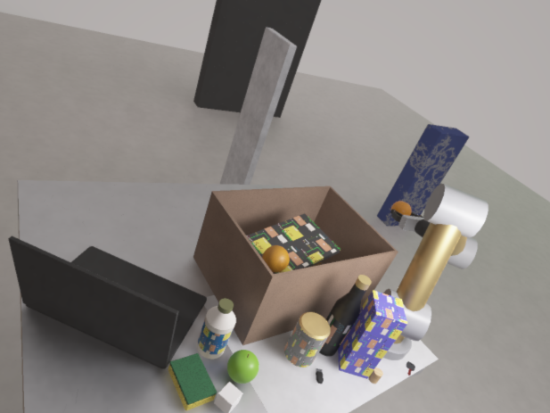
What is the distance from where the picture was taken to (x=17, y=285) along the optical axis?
5.204 feet

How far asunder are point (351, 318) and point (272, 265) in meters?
0.215

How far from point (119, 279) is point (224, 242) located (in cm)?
25.8

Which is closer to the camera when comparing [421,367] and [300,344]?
[300,344]

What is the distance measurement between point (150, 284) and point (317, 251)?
1.365ft

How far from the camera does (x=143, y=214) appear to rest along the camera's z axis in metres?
1.203

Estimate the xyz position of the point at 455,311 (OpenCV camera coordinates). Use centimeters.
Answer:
(103.9, 60.7, 236.0)

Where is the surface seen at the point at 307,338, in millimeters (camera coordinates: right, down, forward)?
(71, 285, 882)

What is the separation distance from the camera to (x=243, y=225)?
1.139 meters

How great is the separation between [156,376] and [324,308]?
1.422ft

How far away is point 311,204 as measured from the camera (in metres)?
1.242

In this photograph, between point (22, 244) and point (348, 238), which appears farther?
point (348, 238)

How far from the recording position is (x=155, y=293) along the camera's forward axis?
0.960 m

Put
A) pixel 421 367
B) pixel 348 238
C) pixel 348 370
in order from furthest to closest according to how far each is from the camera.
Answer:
1. pixel 348 238
2. pixel 421 367
3. pixel 348 370

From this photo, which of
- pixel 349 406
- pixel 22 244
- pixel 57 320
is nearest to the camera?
pixel 22 244

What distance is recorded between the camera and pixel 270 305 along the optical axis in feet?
2.907

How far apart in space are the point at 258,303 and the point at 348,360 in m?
0.263

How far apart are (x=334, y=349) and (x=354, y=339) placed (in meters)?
0.069

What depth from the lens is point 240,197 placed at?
1.065m

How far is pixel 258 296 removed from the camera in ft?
2.840

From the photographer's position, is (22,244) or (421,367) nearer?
(22,244)

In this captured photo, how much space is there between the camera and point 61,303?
0.789m

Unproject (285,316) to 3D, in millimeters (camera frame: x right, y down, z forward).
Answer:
(25, 255, 953)
